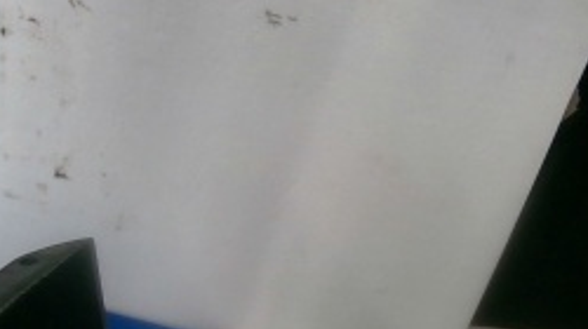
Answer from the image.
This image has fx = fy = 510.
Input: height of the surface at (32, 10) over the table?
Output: 0.0 inches
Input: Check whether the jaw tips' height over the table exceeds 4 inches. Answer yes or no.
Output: Yes
